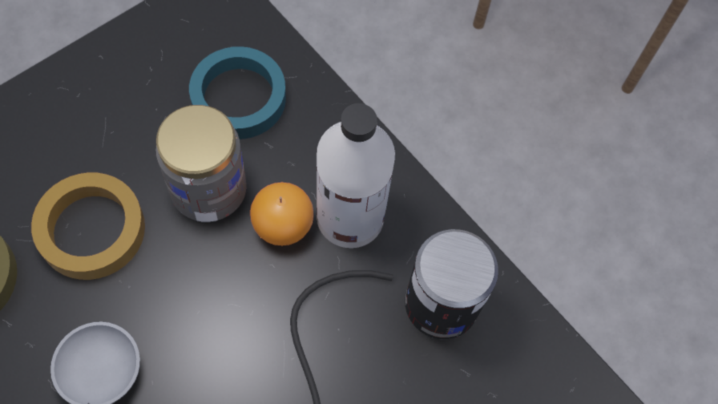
Give me the range from the camera to pixel (103, 194). Give it in centimetres. Just the number. -> 90.9
Give me the range from the camera to the can at (450, 283). Give it in centimetres. Just the number. -> 77.6
Give me the range from the camera to the bottle at (353, 178). Give it in centimetres. Just the number. -> 76.8
Give me the range from the camera to pixel (586, 139). Give it in centimetres. Just the number. -> 200.6
Give me the range from the camera to pixel (106, 398). Give it in centimetres. Just the number. -> 82.1
Give me the range from the camera to pixel (562, 70). Give it in centimetres. Just the number. -> 207.9
Tell me how far into the scene pixel (205, 107) sits, measured from the camera. Give it in centimetres. Just the number. -> 83.6
Quick one: depth of pixel (322, 179) (centimetres)? Just the number. -> 79.6
